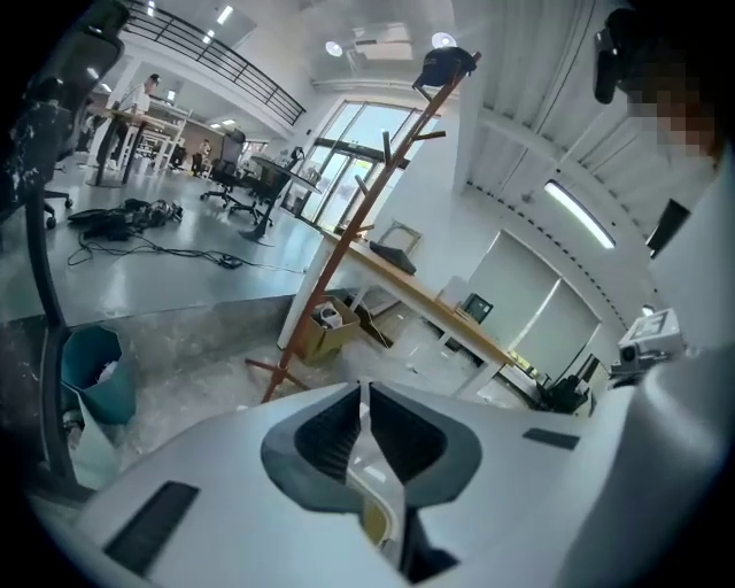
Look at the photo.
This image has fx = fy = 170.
Operator: Can you tell how far pixel (x=411, y=330) is from the camera? Roughly is fine.
Robot: 2.6 metres.
Operator: depth from camera for pixel (x=296, y=326)
Roughly is fine.
Robot: 0.6 metres from the camera.
Operator: Give an estimate of the distance between pixel (x=411, y=330) and pixel (x=395, y=314). Roughly is fine.
Robot: ~0.4 metres
Operator: How far is it from pixel (x=315, y=355) over to pixel (x=347, y=354)? Roughly is fine.
Robot: I get 0.4 metres.
Operator: Estimate how far from the lens pixel (x=315, y=355) is. Roughly is fine.
Robot: The camera is 1.0 metres from pixel (x=315, y=355).
Operator: how far is pixel (x=226, y=211) from pixel (x=496, y=309) in real life
Roughly is fine.
Robot: About 4.9 metres, straight-line.
